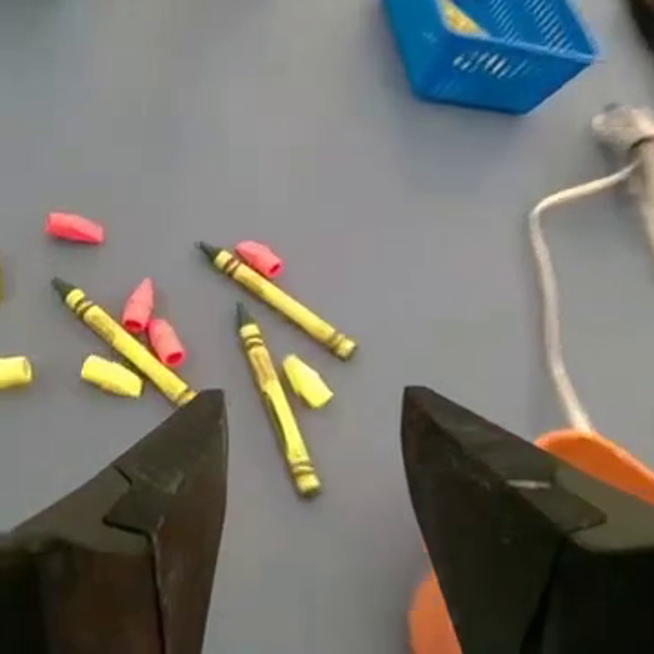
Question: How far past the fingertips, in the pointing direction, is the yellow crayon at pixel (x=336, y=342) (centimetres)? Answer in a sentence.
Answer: For the fingertips to be even with the yellow crayon at pixel (x=336, y=342), the arm must advance 16.3 cm.

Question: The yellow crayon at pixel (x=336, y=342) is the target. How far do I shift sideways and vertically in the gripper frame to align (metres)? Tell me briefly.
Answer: You'd move 0.026 m to the right and 0.049 m down.

